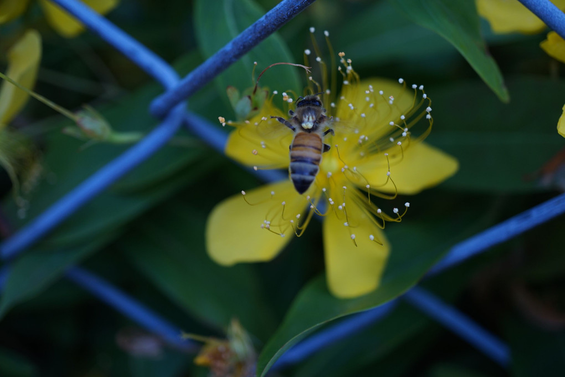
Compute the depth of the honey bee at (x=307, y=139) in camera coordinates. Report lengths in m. around 0.094 meters
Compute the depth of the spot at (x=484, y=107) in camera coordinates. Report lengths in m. around 0.120 meters
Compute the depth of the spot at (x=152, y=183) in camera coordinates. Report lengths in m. around 0.121 meters
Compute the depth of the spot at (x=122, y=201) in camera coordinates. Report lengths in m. around 0.121 meters
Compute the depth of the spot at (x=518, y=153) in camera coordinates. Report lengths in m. around 0.117 meters
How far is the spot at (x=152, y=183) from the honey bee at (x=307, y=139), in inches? around 1.5 inches
